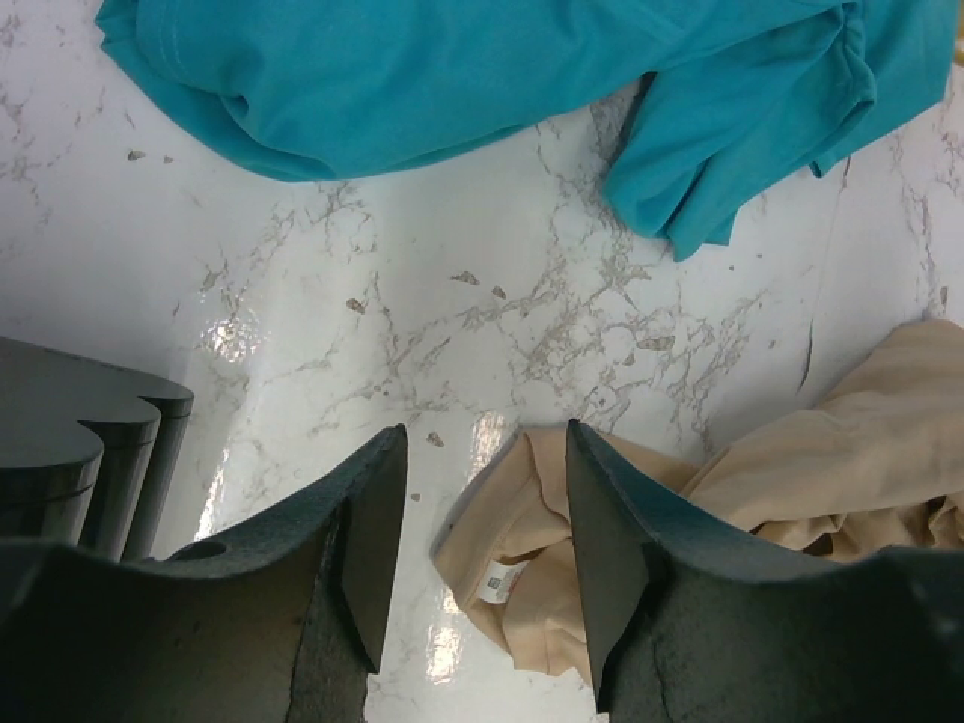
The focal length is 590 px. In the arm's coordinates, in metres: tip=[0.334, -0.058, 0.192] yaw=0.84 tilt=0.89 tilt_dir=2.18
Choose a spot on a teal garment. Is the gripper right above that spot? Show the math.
Teal garment: at (303, 89)
Going straight down, the gripper lands at: (397, 391)
Offset right in the image ≈ -0.046 m
Offset up in the image ≈ 0.137 m
Image right, in the arm's axes = (cos(yaw), sin(yaw)) = (cos(0.84), sin(0.84)) = (0.667, 0.745)
Image up, in the arm's axes = (-sin(yaw), cos(yaw)) = (-0.745, 0.667)
Move = offset right × image right + offset up × image up = -0.046 × (0.667, 0.745) + 0.137 × (-0.745, 0.667) = (-0.133, 0.057) m
New position = tip + move = (0.334, -0.058) + (-0.133, 0.057) = (0.201, -0.001) m
Distance to move = √((-0.133)² + 0.057²) = 0.145 m
Lined up (within 0.02 m)? 0.145 ≥ 0.02, so no
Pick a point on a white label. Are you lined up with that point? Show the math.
White label: at (500, 579)
Going straight down, the gripper lands at: (397, 391)
Offset right in the image ≈ 0.052 m
Offset up in the image ≈ -0.100 m
Image right, in the arm's axes = (cos(yaw), sin(yaw)) = (cos(0.84), sin(0.84)) = (0.667, 0.745)
Image up, in the arm's axes = (-sin(yaw), cos(yaw)) = (-0.745, 0.667)
Move = offset right × image right + offset up × image up = 0.052 × (0.667, 0.745) + (-0.100) × (-0.745, 0.667) = (0.109, -0.028) m
New position = tip + move = (0.334, -0.058) + (0.109, -0.028) = (0.443, -0.086) m
Distance to move = √(0.109² + (-0.028)²) = 0.113 m
Lined up (within 0.02 m)? 0.113 ≥ 0.02, so no
